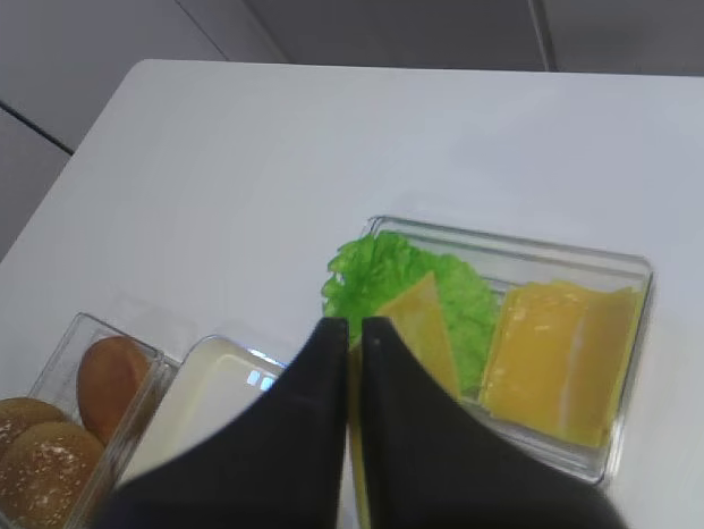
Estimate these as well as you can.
| point (175, 250) z-depth | 616 millimetres |
| point (464, 58) depth (from camera) | 1018 millimetres |
| far object point (0, 202) vs point (592, 270) | point (0, 202) |
| depth of point (269, 150) | 619 millimetres |
